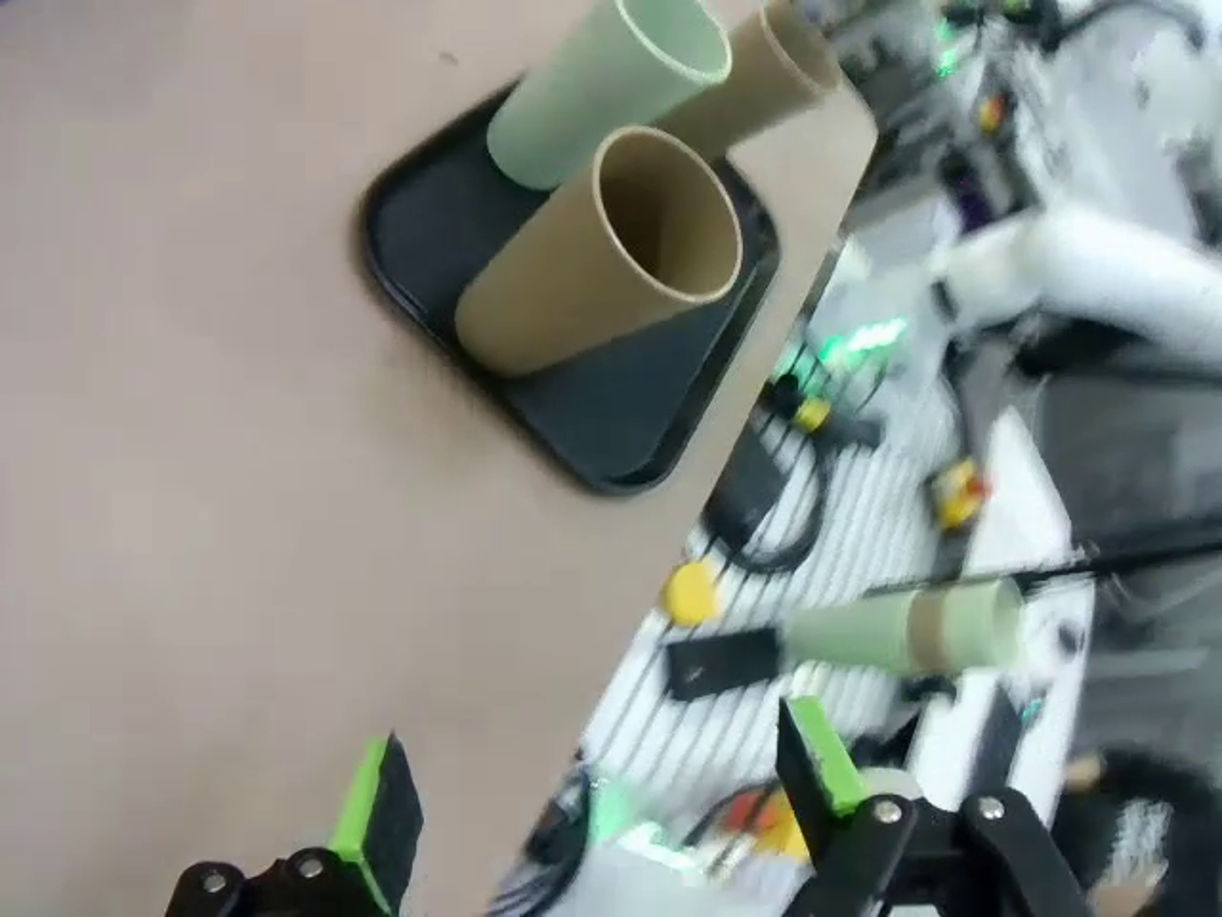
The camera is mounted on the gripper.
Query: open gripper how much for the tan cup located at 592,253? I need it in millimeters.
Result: The tan cup located at 592,253 measures 73 mm across.
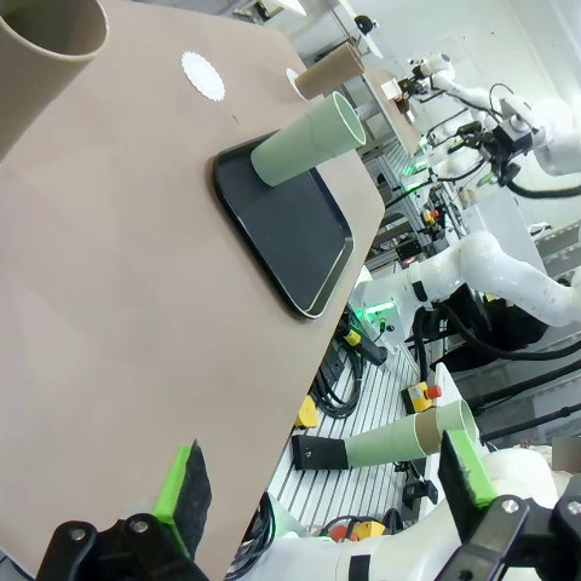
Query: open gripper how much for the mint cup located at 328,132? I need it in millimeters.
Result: The mint cup located at 328,132 measures 69 mm across.
